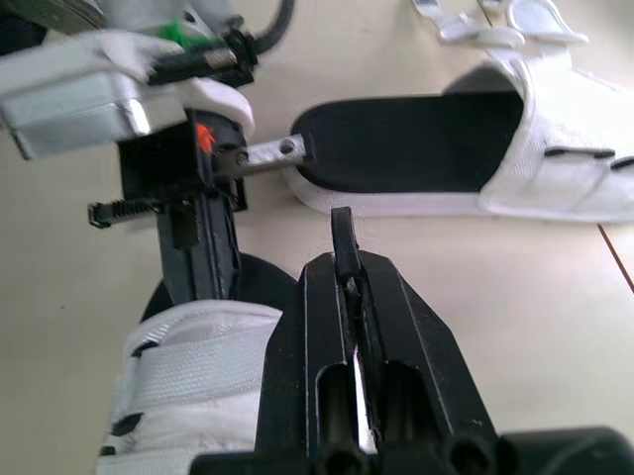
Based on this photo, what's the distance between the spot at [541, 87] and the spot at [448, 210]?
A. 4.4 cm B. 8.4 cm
B.
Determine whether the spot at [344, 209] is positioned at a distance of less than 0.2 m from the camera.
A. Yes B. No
A.
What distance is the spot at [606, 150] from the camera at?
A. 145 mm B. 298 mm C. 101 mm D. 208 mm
D.
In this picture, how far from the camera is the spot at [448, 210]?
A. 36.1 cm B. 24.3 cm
B.
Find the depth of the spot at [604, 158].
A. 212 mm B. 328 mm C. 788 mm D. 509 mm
A.
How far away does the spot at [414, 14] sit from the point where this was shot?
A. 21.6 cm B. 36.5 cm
B.
